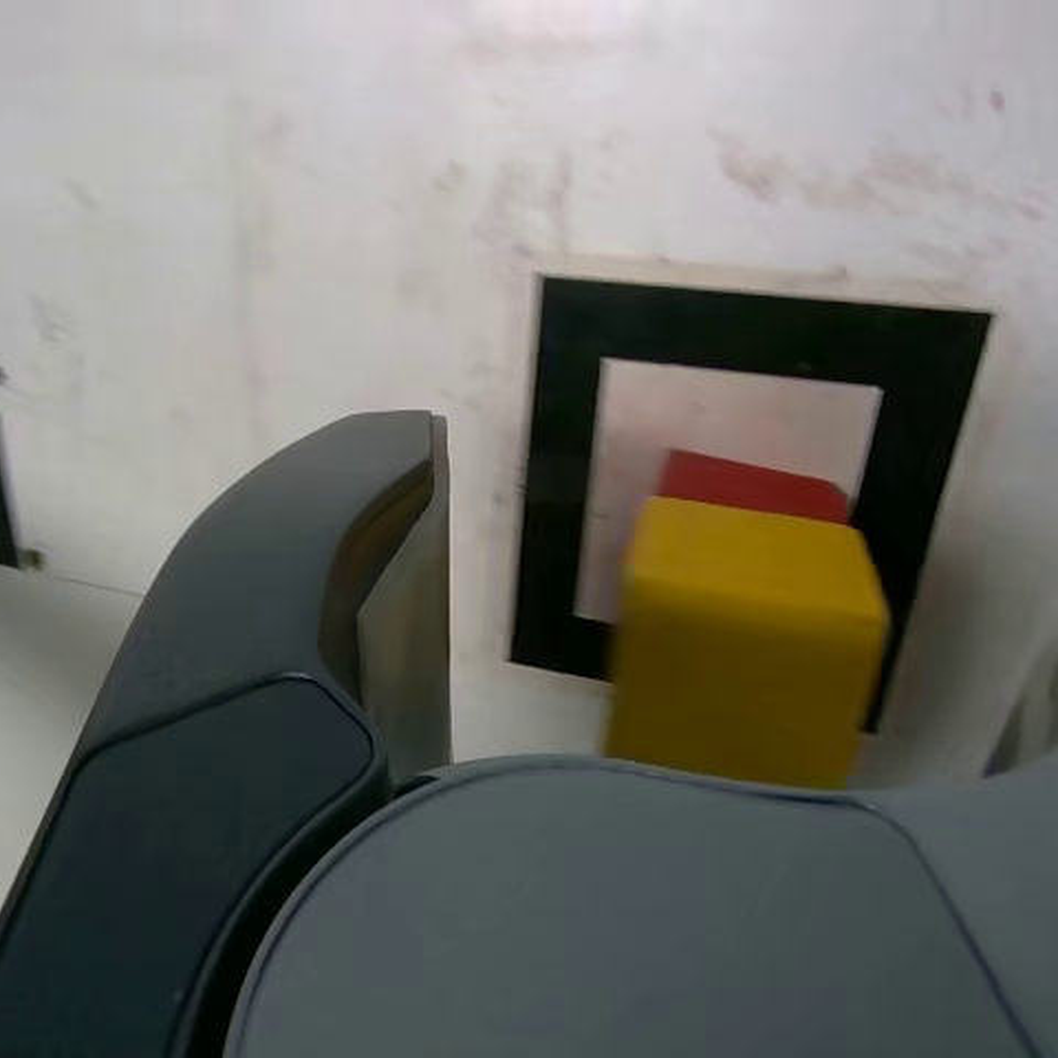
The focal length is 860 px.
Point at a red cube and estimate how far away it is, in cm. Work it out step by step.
Location: (754, 483)
Endpoints: (662, 472), (848, 500)
Size in pixels = √((848 - 662)² + (500 - 472)²) = 188 px
Physical size ≈ 4.2 cm
Depth = focal length × physical size / size in pixels = 860 × 4.2 / 188 = 19.2 cm
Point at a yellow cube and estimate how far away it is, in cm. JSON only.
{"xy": [743, 640], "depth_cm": 13.7}
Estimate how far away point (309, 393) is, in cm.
23.4
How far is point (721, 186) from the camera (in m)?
0.184
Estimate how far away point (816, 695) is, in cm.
13.6
